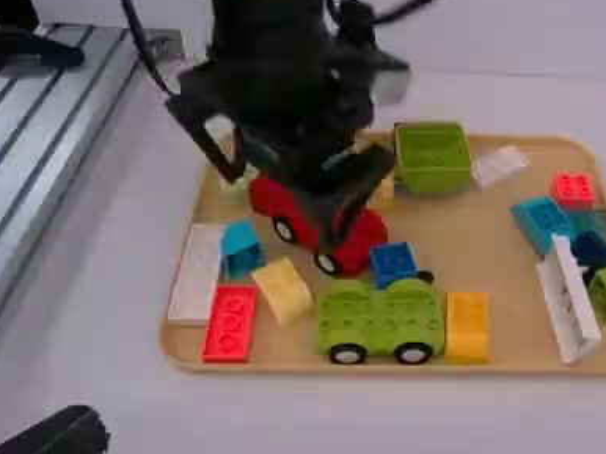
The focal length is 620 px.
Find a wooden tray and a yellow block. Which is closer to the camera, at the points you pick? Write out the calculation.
Wooden tray: at (465, 239), depth ≈ 54.8 cm
Yellow block: at (465, 307), depth ≈ 47.4 cm
Compare the depths: 47.4 < 54.8
Answer: yellow block
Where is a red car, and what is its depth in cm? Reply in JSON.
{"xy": [273, 200], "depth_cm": 53.1}
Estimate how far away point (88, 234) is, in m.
0.537
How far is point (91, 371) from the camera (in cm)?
44.8
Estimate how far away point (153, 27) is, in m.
0.708
